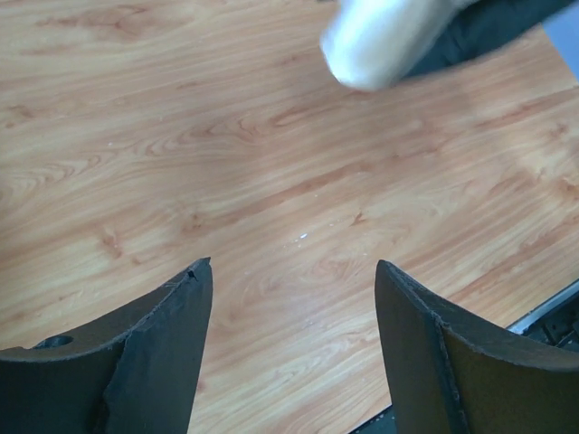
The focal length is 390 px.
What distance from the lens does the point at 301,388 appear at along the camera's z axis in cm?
40.9

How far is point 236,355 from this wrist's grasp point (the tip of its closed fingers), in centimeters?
29.1

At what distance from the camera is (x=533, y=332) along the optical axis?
0.489 metres

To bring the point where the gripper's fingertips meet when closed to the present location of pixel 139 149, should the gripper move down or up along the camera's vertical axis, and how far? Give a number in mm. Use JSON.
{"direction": "up", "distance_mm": 96}

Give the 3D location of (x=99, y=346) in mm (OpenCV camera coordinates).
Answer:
(-33, 22, 67)

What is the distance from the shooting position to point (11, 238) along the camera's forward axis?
39.3cm

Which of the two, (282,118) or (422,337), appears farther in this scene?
(282,118)

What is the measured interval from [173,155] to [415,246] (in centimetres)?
31.6

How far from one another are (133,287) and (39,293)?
3.40 inches

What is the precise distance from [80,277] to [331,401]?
11.41 inches

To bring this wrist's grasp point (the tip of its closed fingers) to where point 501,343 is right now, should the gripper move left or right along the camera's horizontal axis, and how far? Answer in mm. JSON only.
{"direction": "right", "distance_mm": 40}

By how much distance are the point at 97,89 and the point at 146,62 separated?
0.068 metres

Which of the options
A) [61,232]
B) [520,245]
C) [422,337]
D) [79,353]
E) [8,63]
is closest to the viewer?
[79,353]

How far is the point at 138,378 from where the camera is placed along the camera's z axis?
7.8cm

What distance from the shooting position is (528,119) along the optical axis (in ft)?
1.994

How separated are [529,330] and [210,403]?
0.402 meters

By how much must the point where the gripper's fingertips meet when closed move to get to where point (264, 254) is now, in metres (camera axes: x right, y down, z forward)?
(-0.030, 0.024, 0.296)

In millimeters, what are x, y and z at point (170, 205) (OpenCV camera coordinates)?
(-133, -12, 439)

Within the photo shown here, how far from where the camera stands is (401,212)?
0.503m

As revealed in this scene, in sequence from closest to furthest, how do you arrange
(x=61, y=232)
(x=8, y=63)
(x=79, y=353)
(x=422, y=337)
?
1. (x=79, y=353)
2. (x=422, y=337)
3. (x=61, y=232)
4. (x=8, y=63)

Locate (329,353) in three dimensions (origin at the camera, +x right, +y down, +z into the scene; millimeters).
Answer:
(44, 151, 427)

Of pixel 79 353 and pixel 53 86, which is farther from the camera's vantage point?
pixel 53 86

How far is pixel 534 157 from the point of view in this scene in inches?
23.06

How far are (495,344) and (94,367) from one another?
0.071 meters

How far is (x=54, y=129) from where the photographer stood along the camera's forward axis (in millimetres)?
437

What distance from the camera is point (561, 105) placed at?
2.084 ft

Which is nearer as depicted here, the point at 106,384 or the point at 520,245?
the point at 106,384
